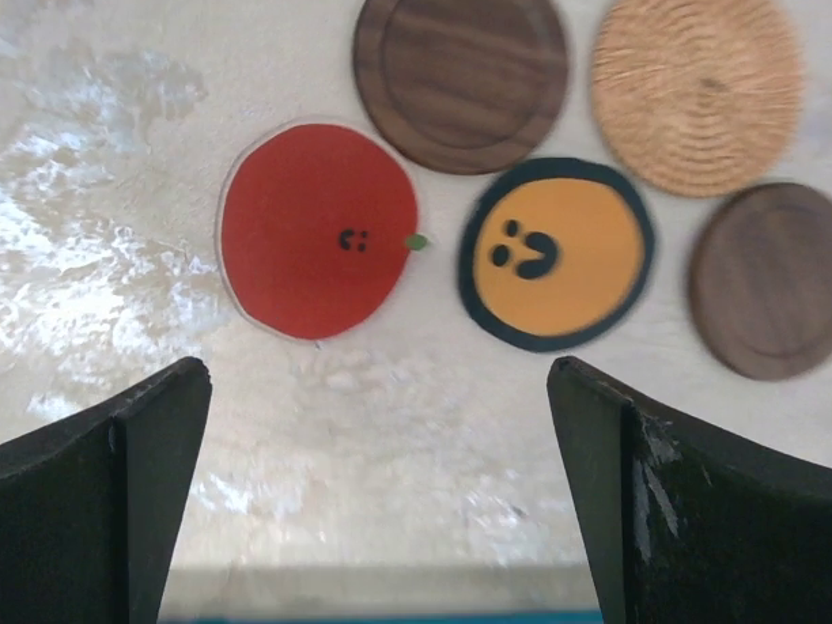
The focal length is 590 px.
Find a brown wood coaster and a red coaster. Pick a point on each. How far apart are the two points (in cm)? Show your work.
Brown wood coaster: pixel (460, 40), depth ≈ 23.4 cm
Red coaster: pixel (320, 203), depth ≈ 23.5 cm
Difference in the image plane ≈ 8.5 cm
Depth difference = 23.5 − 23.4 = 0.1 cm
Straight-line distance = √(difference in the image plane² + depth difference²) = √(8.5² + 0.1²) = 8.5 cm
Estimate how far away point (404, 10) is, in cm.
23.0
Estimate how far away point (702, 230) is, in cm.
26.2
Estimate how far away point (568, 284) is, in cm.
25.3
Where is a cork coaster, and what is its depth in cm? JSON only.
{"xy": [696, 53], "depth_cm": 25.0}
